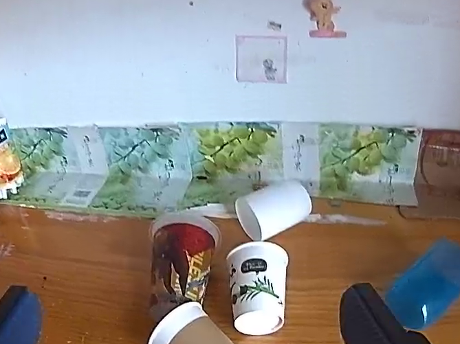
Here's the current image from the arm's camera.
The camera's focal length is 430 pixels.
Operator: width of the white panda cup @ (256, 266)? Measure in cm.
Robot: ~6cm
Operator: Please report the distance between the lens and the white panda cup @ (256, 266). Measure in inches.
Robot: ~17in
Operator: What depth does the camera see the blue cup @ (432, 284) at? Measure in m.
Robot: ~0.39m
